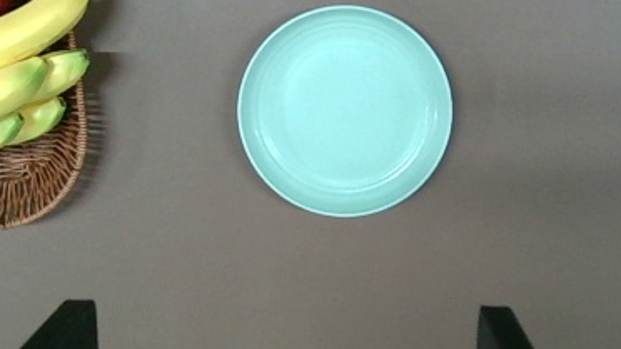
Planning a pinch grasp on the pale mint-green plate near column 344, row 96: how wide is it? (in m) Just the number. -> 0.20
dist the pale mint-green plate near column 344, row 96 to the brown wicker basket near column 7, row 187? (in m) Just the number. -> 0.35
